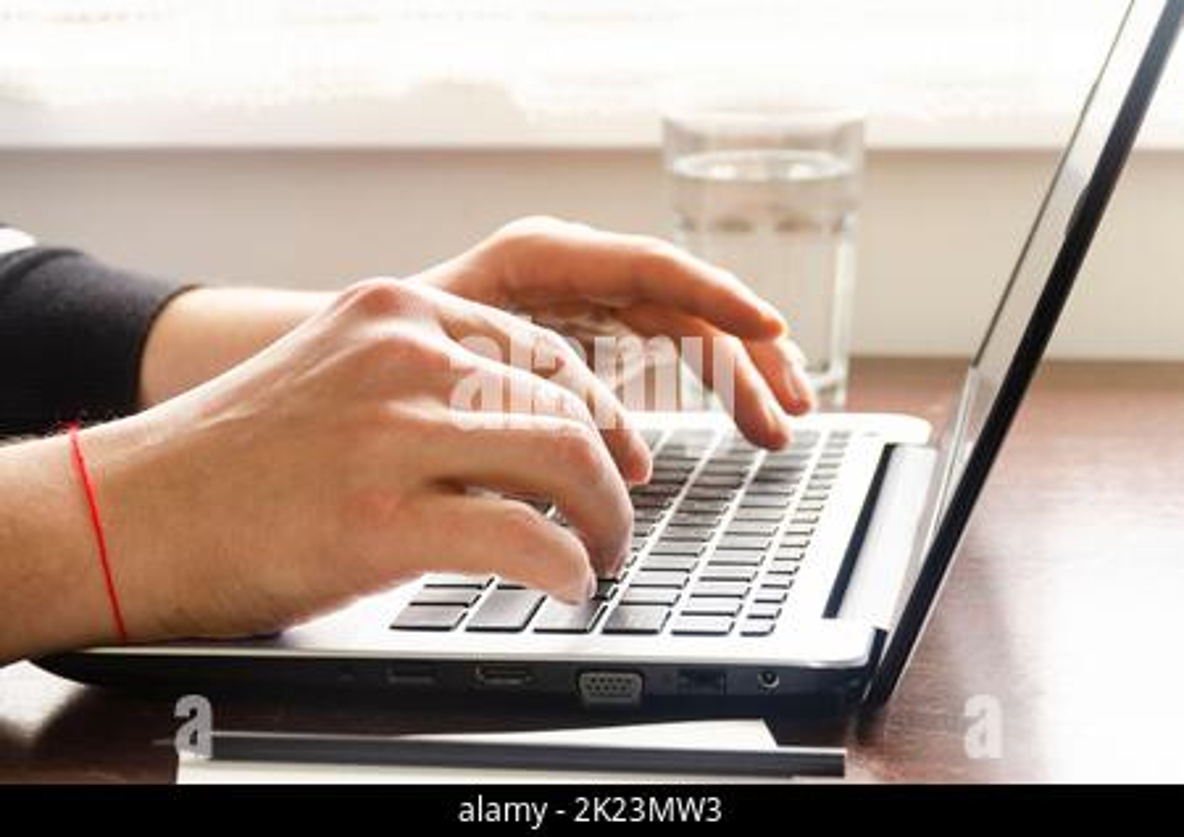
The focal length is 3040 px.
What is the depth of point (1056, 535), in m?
1.130
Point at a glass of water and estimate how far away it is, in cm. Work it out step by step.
Pixel: (777, 214)
Endpoints: (724, 106), (843, 404)
Size in the image = sqrt((843 - 724)^2 + (404 - 106)^2) = 321 px
Actual size: about 14.7 cm
Distance = focal length * actual size / size in the image = 3040 * 14.7 / 321 = 139.2 cm
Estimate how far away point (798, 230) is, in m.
1.399
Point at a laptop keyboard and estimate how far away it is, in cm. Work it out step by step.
Pixel: (677, 551)
Endpoints: (398, 630), (840, 467)
Size in the image = sqrt((840 - 398)^2 + (630 - 467)^2) = 471 px
Actual size: about 15.9 cm
Distance = focal length * actual size / size in the image = 3040 * 15.9 / 471 = 102.6 cm
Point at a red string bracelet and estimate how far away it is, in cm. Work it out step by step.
Pixel: (98, 530)
Endpoints: (72, 425), (124, 643)
Size in the image = sqrt((124 - 72)^2 + (643 - 425)^2) = 224 px
Actual size: about 7.2 cm
Distance = focal length * actual size / size in the image = 3040 * 7.2 / 224 = 97.7 cm
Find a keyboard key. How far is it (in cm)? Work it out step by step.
Pixel: (506, 611)
Endpoints: (467, 625), (543, 596)
Size in the image = sqrt((543 - 467)^2 + (625 - 596)^2) = 81 px
Actual size: about 2.6 cm
Distance = focal length * actual size / size in the image = 3040 * 2.6 / 81 = 97.6 cm
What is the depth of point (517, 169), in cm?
150.5
